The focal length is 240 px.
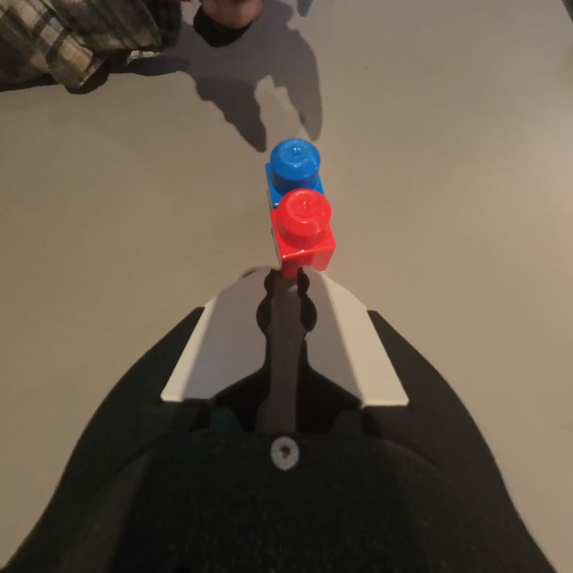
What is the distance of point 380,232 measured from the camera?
175 mm

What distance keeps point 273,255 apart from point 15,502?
199 millimetres

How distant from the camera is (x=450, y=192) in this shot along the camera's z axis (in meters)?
0.18

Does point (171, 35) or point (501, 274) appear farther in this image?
point (171, 35)

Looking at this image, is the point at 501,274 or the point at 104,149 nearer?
the point at 501,274

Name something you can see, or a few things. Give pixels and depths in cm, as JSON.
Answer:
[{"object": "red block", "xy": [305, 231], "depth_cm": 11.4}, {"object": "grey table", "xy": [124, 201], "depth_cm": 18.3}]

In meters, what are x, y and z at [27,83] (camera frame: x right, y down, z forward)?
(-0.234, -0.183, 0.217)

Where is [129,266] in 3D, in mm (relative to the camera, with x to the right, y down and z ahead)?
(-110, -14, 168)

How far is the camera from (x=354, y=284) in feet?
0.54

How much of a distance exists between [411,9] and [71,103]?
340mm

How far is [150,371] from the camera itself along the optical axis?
0.07 meters

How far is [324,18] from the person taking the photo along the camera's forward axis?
0.24 meters

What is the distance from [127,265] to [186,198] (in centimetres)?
6.5

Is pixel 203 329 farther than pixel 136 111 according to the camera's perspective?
No

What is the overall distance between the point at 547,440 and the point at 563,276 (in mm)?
107

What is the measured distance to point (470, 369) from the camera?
0.487ft

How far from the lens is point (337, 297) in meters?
0.10

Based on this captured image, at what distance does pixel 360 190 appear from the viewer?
0.607ft
